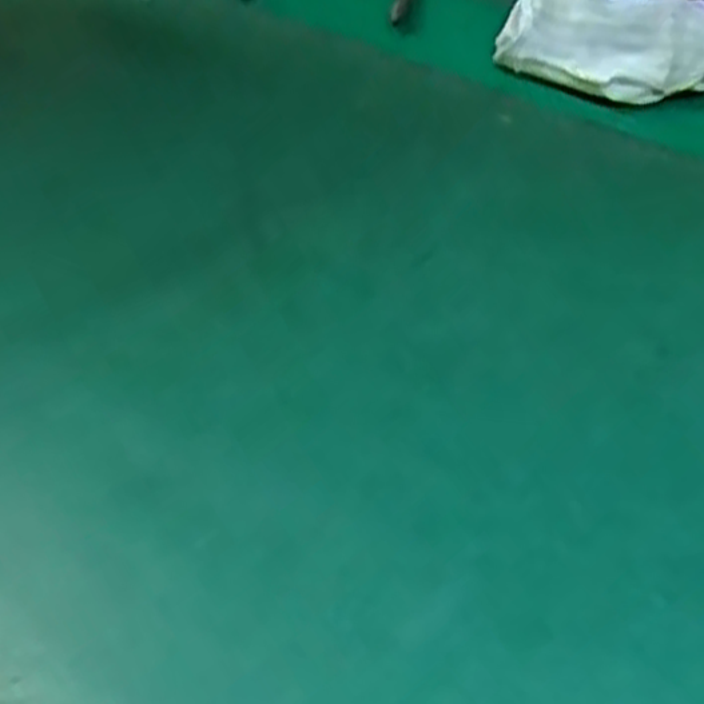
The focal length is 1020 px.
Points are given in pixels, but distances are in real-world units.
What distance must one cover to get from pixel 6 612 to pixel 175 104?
1.026 ft

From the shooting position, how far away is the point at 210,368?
1.460 feet

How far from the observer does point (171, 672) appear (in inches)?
14.21

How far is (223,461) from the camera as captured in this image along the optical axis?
41.2 cm

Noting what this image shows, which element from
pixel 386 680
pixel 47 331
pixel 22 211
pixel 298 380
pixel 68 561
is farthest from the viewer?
pixel 22 211

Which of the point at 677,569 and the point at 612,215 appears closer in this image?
the point at 677,569

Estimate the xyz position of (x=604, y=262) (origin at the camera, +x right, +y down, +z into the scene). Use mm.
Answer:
(119, -42, 480)

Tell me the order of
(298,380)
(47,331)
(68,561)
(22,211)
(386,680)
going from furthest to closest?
(22,211), (47,331), (298,380), (68,561), (386,680)

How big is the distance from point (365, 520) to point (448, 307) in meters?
0.115

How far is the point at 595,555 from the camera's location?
38.3 centimetres

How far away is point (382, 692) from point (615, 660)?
0.083 m

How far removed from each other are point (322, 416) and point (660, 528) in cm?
14.2

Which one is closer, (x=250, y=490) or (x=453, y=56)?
(x=250, y=490)

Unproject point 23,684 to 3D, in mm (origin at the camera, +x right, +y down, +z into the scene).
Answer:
(-115, 116, 359)

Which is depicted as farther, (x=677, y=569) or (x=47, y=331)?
(x=47, y=331)

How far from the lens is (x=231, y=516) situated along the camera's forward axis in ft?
1.308

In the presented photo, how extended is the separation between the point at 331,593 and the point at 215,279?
0.171 metres

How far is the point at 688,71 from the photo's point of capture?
540 millimetres

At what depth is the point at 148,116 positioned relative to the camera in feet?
1.928

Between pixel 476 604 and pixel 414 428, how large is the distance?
0.269 feet

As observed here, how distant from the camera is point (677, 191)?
1.675 feet

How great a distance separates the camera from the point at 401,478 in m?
0.407

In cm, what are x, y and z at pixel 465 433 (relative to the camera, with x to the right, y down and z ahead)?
(4.7, 3.4, 42.1)
